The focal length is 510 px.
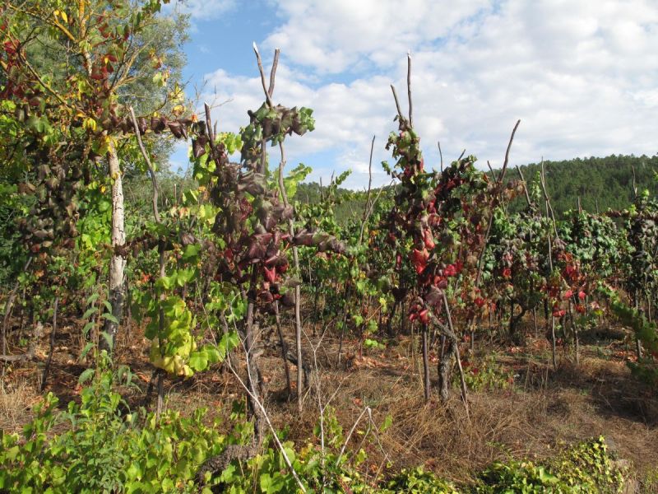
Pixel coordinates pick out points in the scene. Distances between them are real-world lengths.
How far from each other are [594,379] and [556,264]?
1479 millimetres

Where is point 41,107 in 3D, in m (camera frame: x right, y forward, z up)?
(-2.21, 3.89, 1.07)

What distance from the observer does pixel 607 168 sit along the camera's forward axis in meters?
52.3

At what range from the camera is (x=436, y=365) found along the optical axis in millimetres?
5551

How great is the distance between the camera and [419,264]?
3.86 meters

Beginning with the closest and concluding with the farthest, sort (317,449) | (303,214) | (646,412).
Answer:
(317,449), (646,412), (303,214)

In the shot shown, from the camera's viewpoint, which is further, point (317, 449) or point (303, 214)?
point (303, 214)

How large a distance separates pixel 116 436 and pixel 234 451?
2.00 ft

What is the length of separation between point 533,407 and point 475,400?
0.45 meters

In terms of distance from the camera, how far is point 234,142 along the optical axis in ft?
13.7

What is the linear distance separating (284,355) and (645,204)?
6.61m

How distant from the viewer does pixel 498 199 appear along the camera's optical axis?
4188 mm

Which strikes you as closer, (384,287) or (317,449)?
(317,449)

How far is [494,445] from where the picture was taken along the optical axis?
3.46 m

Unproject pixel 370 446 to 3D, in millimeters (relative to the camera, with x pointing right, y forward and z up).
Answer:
(274, 3328, -1314)

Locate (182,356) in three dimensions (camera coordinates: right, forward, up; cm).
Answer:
(-85, 292, -63)

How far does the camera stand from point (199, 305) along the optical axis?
3.85m

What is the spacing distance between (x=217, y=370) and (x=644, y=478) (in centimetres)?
356

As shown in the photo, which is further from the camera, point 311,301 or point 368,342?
point 311,301

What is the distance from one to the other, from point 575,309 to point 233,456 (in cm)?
581

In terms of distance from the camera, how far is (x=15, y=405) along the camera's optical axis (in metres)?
3.64

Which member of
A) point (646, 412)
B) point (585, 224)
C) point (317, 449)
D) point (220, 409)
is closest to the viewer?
point (317, 449)

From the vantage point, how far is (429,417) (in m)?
3.70
